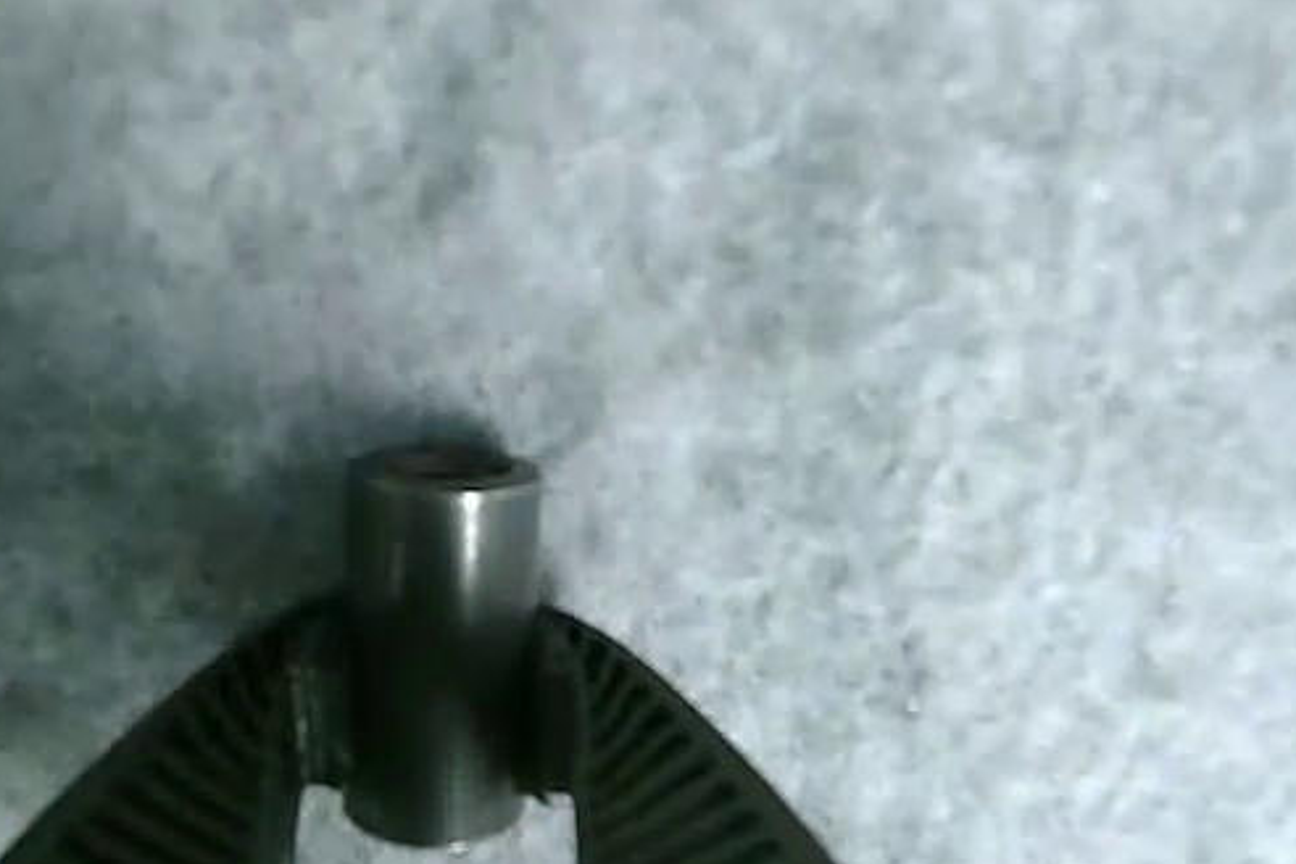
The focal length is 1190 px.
Can I get the width of the held sleeve? (in millimeters)
16 millimetres
From this vantage point, how far off is the held sleeve? (in millimeters)
101 millimetres
what length is the held sleeve
(in millimeters)
37 millimetres
